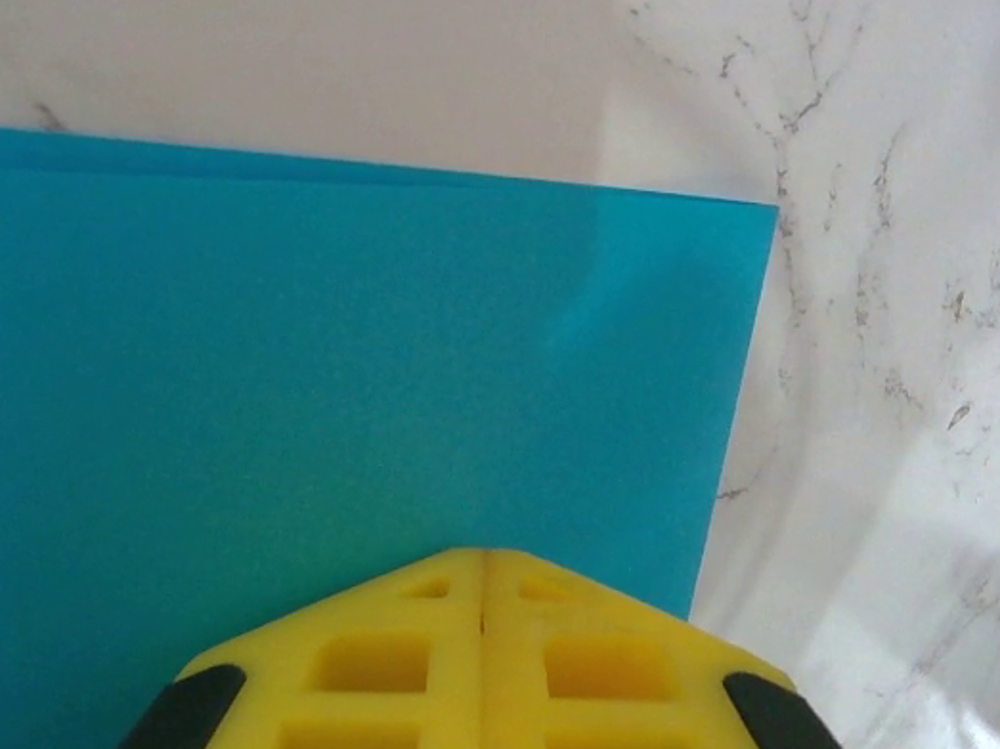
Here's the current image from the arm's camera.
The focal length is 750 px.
How far to the left or right of where the gripper is pointing is the thin turquoise paper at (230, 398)?
1: 0.022 m left
2: 0.022 m right

1

In the image seen by the wrist camera, must the arm shift upward or downward to aim at the thin turquoise paper?
1: down
2: up

2

